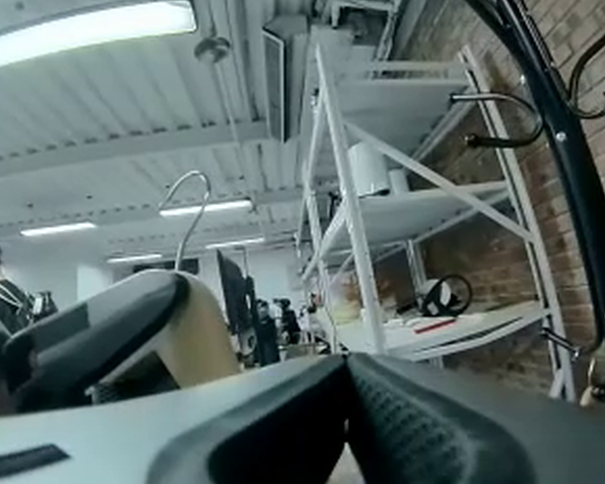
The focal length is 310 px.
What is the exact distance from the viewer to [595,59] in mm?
541

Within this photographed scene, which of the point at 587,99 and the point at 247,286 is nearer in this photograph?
the point at 587,99

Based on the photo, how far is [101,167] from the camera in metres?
3.15

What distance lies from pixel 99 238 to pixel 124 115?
2903 millimetres

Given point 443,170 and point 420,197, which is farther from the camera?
point 443,170

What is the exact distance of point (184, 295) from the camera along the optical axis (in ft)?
0.54

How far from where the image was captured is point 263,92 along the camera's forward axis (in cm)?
252.0

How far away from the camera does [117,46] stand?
1757mm

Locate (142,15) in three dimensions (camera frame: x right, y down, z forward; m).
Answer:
(-0.777, -1.016, 1.190)

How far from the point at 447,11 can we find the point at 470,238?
3.584ft

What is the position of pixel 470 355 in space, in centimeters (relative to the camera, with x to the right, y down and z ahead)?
(87.8, 63.2, 151.6)

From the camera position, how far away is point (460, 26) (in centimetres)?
107.6

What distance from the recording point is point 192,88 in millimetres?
2330

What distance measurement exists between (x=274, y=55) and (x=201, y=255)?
10.427 feet

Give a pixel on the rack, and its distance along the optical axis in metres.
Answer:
(572, 155), 0.312 metres

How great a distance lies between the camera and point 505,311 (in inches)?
33.66

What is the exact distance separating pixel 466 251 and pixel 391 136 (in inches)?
26.33

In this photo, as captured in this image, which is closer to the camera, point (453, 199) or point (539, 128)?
point (539, 128)
